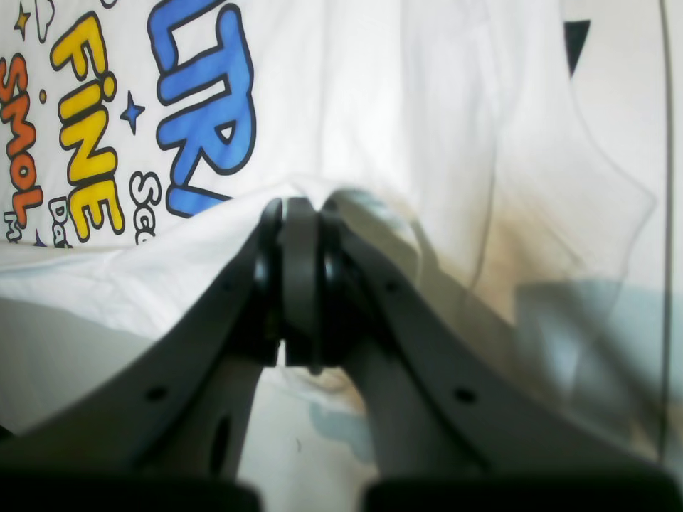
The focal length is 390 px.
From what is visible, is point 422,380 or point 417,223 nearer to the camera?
point 422,380

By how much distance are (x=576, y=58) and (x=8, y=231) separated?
0.458 meters

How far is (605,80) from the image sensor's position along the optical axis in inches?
4.81

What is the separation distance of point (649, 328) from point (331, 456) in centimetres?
14.0

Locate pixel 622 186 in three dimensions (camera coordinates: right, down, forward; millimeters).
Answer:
(82, -21, 122)

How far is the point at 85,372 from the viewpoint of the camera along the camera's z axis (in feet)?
0.921

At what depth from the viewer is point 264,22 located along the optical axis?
180 millimetres

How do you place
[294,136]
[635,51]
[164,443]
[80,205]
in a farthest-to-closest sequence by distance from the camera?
[80,205] > [294,136] > [635,51] > [164,443]

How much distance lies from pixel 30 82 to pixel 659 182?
16.23 inches

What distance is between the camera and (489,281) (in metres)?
0.144

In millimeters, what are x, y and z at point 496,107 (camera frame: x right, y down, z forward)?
(51, -50, 135)

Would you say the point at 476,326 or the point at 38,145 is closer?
the point at 476,326

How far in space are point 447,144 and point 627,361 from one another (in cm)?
9.1

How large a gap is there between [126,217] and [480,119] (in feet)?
0.735

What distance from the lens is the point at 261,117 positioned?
7.35 inches

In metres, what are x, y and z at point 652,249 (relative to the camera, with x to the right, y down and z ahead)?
(0.091, -0.002, 0.121)

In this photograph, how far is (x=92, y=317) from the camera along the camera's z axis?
10.28 inches

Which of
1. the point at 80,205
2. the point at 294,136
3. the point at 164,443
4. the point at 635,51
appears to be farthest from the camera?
the point at 80,205

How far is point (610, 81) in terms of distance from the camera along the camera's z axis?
12.2 cm

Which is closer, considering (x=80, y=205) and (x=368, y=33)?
(x=368, y=33)

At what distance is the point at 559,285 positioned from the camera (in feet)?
0.440

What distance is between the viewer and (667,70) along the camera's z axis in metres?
0.116

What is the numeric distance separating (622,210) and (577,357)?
0.049m
